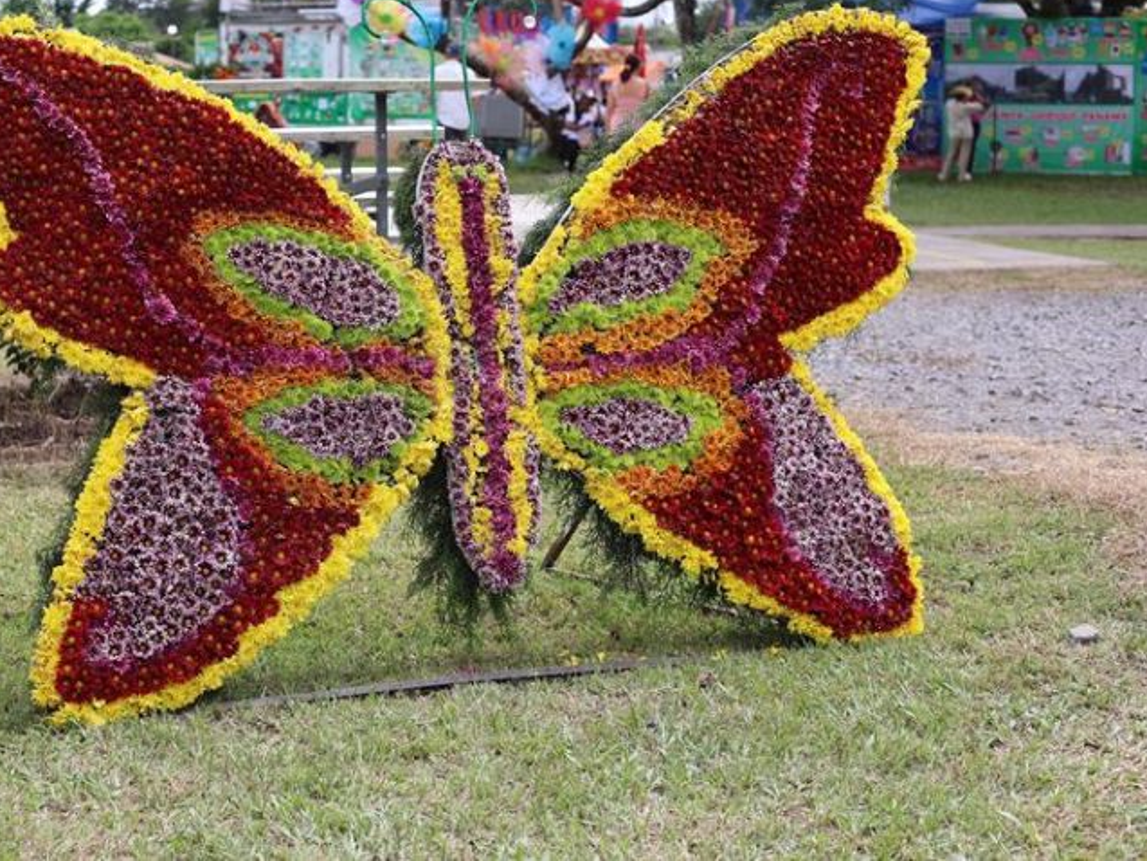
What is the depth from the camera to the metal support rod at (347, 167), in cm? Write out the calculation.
Opposite edges: (347, 141), (347, 187)
Actual size across the line of sight ≈ 19.3 cm
Size in the image = 187 − 141 = 46 px
Focal length ≈ 1840 px
Depth = focal length × actual size / size in the image = 1840 × 19.3 / 46 = 772.0 cm
